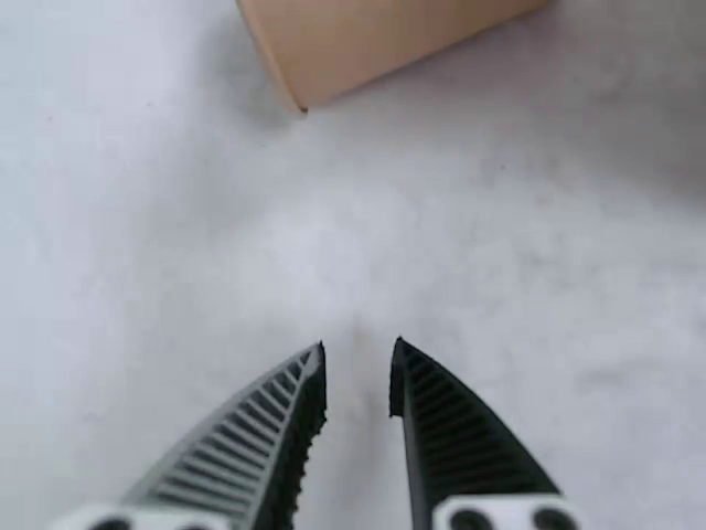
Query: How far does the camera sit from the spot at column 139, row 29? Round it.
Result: 7 inches
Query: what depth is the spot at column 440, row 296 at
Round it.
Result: 6 inches
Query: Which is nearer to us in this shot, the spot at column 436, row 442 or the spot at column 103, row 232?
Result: the spot at column 436, row 442
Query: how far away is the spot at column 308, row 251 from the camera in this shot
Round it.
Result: 6 inches
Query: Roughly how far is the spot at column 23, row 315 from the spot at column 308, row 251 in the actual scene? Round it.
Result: 4 inches
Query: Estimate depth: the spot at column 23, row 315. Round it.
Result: 7 inches
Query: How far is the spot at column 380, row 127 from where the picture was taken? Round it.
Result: 6 inches
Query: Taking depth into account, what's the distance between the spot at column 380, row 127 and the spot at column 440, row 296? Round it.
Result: 2 inches
